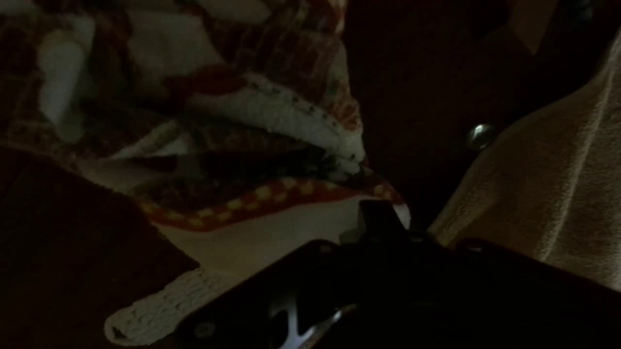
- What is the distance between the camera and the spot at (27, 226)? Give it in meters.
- Approx. 0.214 metres
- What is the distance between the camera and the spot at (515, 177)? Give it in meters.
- Approx. 0.236 metres
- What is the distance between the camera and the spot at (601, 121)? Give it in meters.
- Approx. 0.219 metres
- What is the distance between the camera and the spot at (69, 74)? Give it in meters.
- Approx. 0.117 metres
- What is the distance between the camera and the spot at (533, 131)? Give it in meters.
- Approx. 0.214 metres
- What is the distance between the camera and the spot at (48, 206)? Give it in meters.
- Approx. 0.208 metres
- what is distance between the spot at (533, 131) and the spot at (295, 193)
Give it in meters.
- Approx. 0.154 metres
